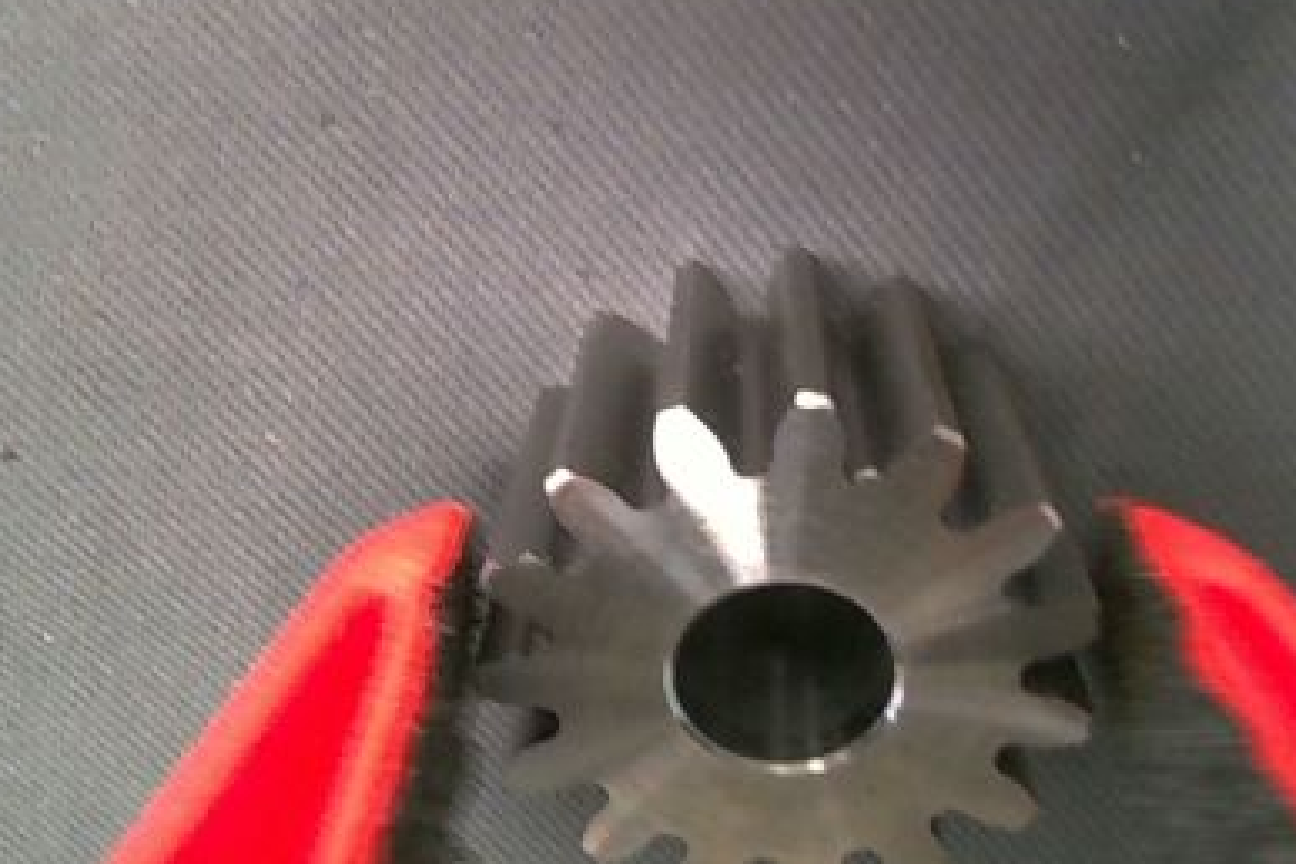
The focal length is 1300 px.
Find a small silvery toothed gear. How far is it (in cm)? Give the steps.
Position in the image: (792, 597)
Opposite edges: (491, 552), (1098, 607)
Apparent size = √((1098 - 491)² + (607 - 552)²) = 609 px
Physical size ≈ 3.8 cm
Depth = focal length · physical size / apparent size = 1300 · 3.8 / 609 = 8.1 cm
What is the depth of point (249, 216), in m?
0.100
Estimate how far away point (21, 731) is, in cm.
11.9
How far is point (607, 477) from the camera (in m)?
0.081
